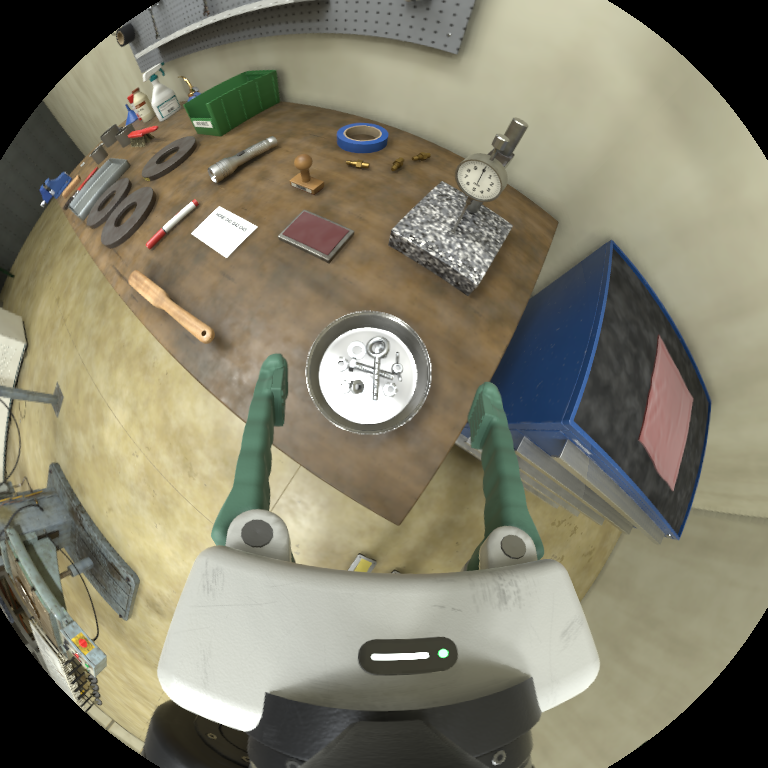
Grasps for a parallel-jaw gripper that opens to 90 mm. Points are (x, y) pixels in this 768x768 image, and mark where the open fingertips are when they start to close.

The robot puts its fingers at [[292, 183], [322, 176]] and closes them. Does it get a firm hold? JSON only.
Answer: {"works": false, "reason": "misses"}

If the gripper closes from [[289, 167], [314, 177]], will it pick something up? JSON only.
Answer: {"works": true}

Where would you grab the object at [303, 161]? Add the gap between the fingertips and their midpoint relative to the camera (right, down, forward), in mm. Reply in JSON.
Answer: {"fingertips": [[289, 171], [318, 164]], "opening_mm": 51, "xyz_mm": [-138, -374, 343]}

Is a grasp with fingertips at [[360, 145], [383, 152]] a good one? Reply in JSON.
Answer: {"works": true}

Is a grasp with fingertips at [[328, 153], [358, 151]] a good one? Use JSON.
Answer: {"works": false, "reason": "finger_hits_object"}

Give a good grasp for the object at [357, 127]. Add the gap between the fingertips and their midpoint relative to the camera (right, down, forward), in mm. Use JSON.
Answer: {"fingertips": [[367, 138], [395, 136]], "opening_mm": 67, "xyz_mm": [-6, -555, 422]}

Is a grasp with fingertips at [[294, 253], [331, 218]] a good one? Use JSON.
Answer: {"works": true}

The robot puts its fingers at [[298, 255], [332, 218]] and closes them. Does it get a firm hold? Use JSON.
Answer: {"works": true}

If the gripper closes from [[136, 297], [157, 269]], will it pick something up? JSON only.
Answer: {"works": false, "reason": "off_balance"}

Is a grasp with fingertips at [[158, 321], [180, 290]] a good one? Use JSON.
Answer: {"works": true}

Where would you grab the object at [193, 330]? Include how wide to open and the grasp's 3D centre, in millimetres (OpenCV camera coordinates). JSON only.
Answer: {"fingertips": [[163, 319], [179, 294]], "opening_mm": 48, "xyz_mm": [-346, -125, 327]}

